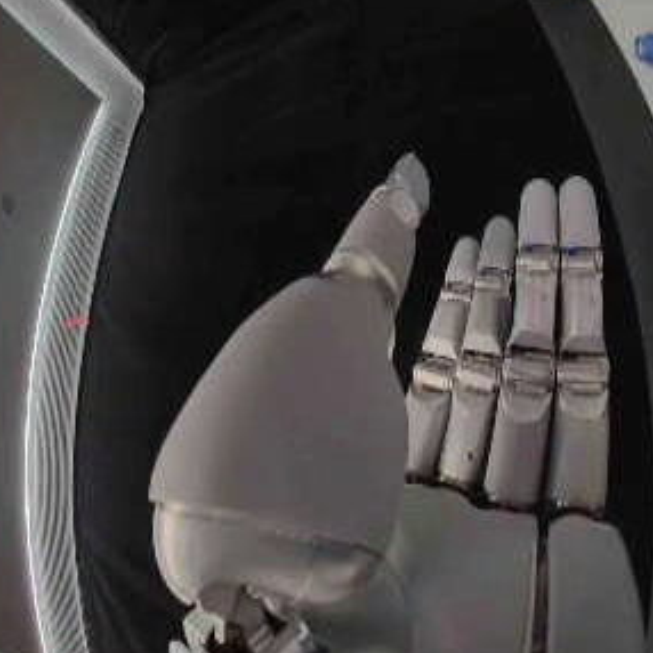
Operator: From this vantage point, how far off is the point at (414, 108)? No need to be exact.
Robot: 728 mm from the camera.
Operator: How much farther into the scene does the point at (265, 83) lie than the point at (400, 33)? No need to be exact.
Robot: About 213 mm further away.
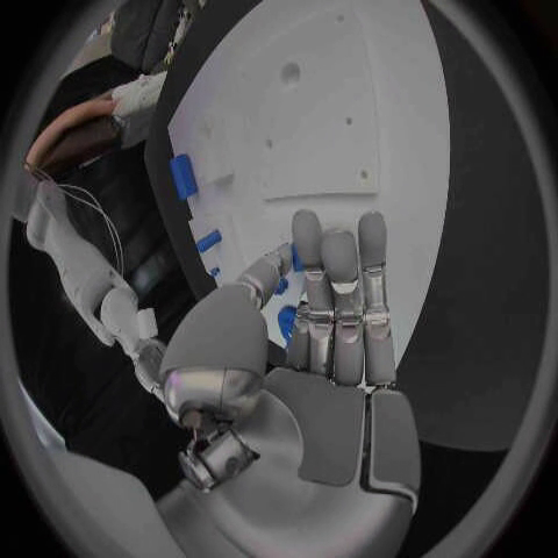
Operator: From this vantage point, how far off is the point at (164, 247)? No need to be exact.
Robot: 904 mm from the camera.
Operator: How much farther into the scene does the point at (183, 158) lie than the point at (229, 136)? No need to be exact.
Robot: About 50 mm further away.
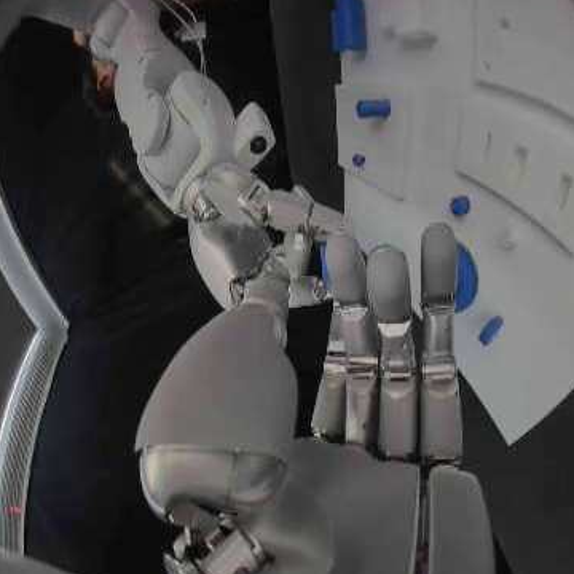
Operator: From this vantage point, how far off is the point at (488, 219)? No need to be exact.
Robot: 129 mm from the camera.
